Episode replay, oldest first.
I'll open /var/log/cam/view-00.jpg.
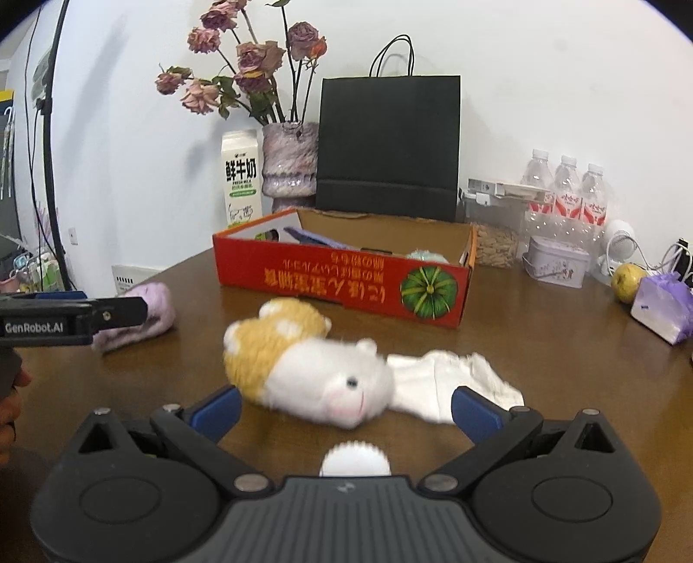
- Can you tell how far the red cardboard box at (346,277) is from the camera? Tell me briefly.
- I'd estimate 346 mm.
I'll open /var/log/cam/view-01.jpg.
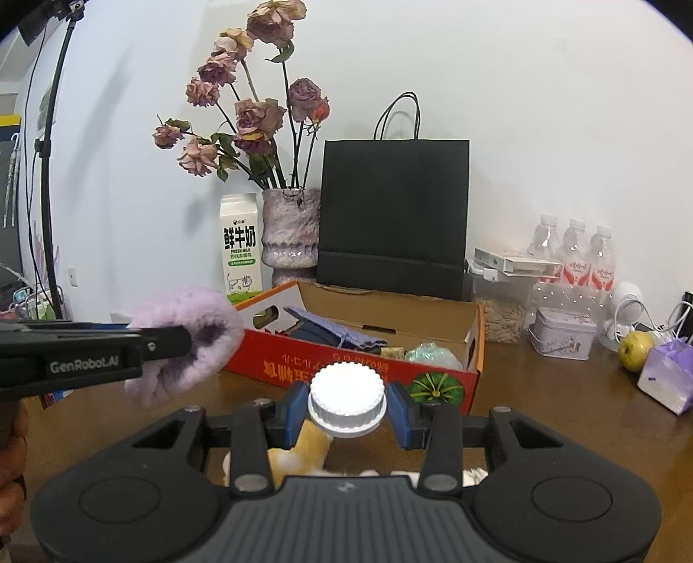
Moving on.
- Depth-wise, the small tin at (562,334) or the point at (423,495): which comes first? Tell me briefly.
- The point at (423,495).
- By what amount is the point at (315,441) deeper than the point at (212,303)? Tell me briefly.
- The gap is 33 mm.
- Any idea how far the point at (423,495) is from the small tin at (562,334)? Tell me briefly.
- ~502 mm
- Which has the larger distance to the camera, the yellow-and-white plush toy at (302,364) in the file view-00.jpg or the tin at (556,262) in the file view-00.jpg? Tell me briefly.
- The tin, by depth.
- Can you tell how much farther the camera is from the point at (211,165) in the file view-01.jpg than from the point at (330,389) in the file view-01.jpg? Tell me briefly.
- Close to 337 mm.
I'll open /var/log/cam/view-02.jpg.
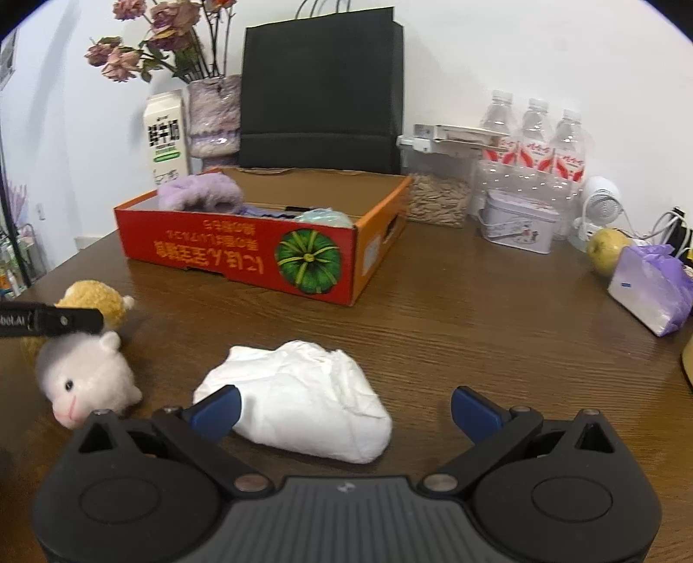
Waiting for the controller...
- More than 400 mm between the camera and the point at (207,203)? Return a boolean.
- False
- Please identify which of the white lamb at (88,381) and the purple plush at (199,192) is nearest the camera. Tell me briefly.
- The white lamb.
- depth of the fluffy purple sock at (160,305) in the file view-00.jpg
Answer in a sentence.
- The fluffy purple sock at (160,305) in the file view-00.jpg sits about 287 mm away.
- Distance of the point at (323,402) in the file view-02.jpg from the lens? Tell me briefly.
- 140 mm from the camera.
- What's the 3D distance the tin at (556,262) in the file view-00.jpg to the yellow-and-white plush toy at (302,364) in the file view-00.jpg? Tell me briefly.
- Around 461 mm, point to point.
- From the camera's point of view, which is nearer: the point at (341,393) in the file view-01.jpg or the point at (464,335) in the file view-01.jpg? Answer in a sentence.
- It looks like the point at (341,393) in the file view-01.jpg is nearer.
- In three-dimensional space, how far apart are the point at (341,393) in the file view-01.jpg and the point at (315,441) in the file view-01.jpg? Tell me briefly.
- 107 mm or so.
